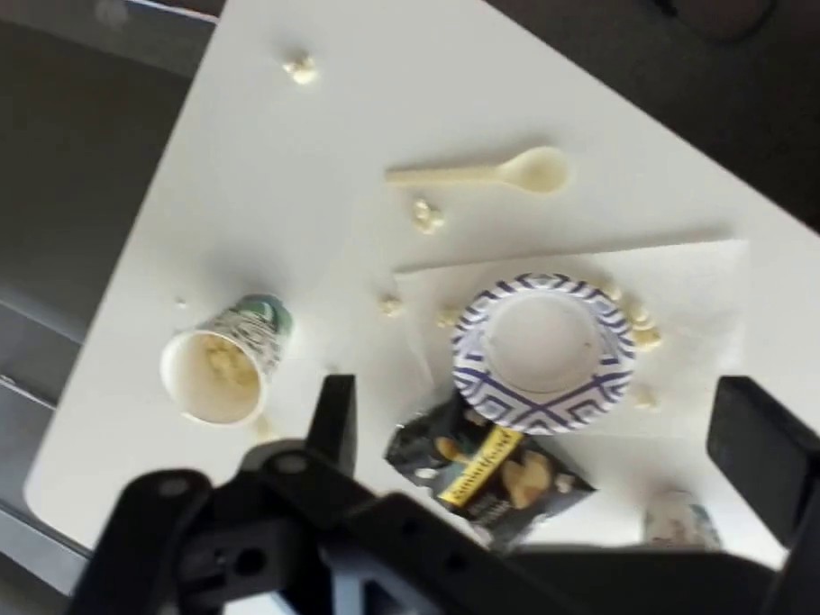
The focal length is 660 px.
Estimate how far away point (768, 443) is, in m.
0.13
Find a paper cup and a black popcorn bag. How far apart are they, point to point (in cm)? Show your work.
Paper cup: at (219, 357), depth ≈ 59.4 cm
Black popcorn bag: at (504, 483), depth ≈ 60.6 cm
Difference in the image plane ≈ 28.3 cm
Depth difference = 60.6 − 59.4 = 1.2 cm
Straight-line distance = √(difference in the image plane² + depth difference²) = √(28.3² + 1.2²) = 28.3 cm
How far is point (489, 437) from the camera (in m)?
0.59
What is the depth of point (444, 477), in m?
0.60
